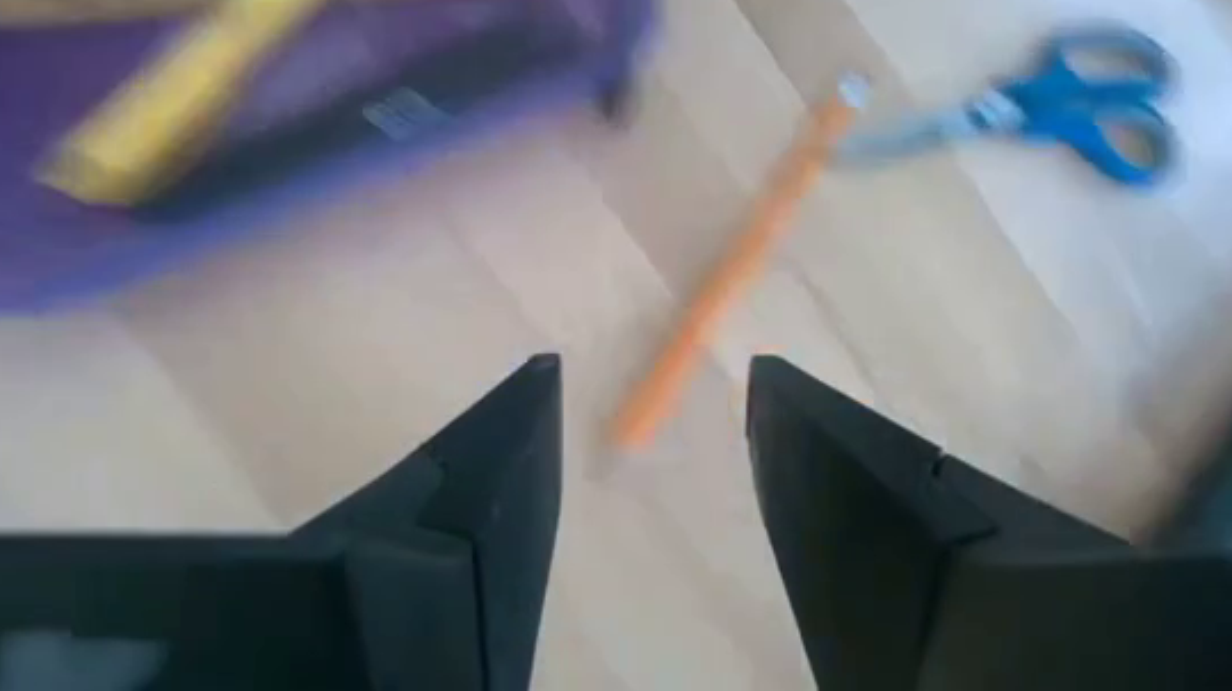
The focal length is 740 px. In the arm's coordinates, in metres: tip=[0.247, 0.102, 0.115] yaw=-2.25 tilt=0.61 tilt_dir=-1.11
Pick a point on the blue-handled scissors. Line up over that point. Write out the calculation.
Blue-handled scissors: at (1071, 106)
Going straight down, the gripper lands at: (501, 408)
Offset right in the image ≈ 0.254 m
Offset up in the image ≈ 0.134 m
Image right, in the arm's axes = (cos(yaw), sin(yaw)) = (cos(-2.25), sin(-2.25)) = (-0.628, -0.778)
Image up, in the arm's axes = (-sin(yaw), cos(yaw)) = (0.778, -0.628)
Move = offset right · image right + offset up · image up = 0.254 · (-0.628, -0.778) + 0.134 · (0.778, -0.628) = (-0.055, -0.282) m
New position = tip + move = (0.247, 0.102) + (-0.055, -0.282) = (0.192, -0.180) m
Distance to move = √((-0.055)² + (-0.282)²) = 0.287 m
Already lined up (within 0.02 m)? 0.287 ≥ 0.02, so no
